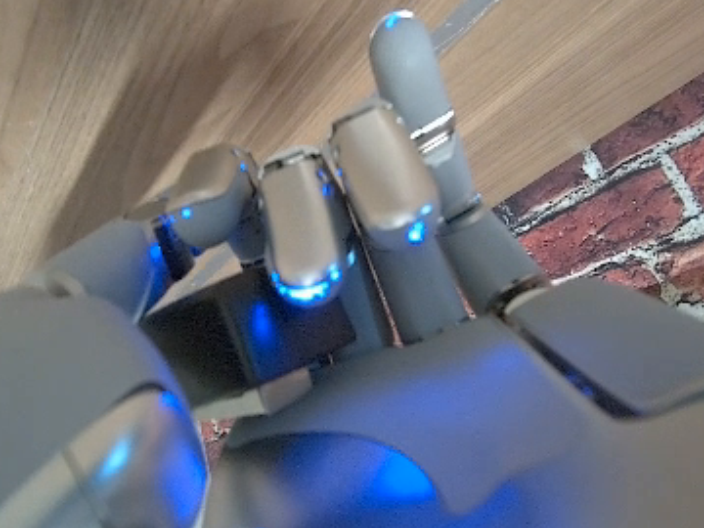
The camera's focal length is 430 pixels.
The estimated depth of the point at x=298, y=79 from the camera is 8.6 inches.
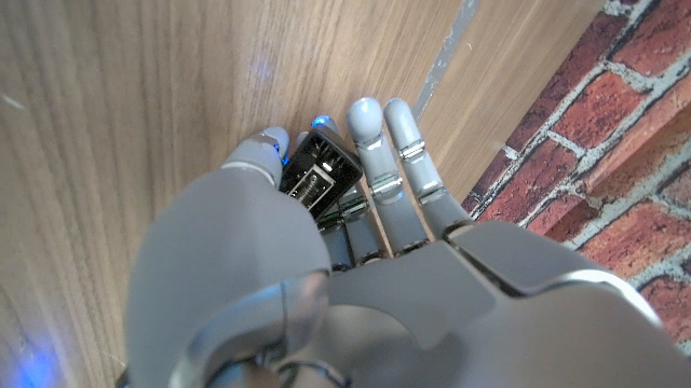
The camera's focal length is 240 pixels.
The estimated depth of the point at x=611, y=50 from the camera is 12.5 inches.
